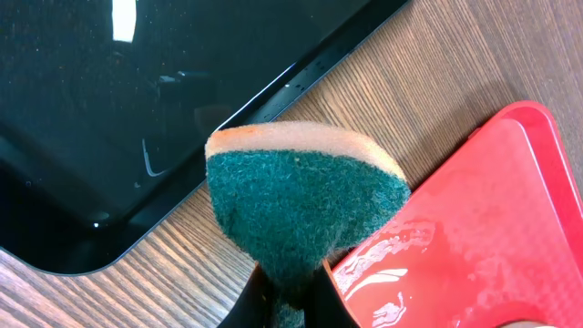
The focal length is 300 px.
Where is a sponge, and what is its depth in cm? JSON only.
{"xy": [308, 187], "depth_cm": 7.0}
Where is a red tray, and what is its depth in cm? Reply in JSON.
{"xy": [470, 263], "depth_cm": 27.3}
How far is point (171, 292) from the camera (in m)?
0.193
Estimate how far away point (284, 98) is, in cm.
15.8
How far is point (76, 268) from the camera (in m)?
0.132
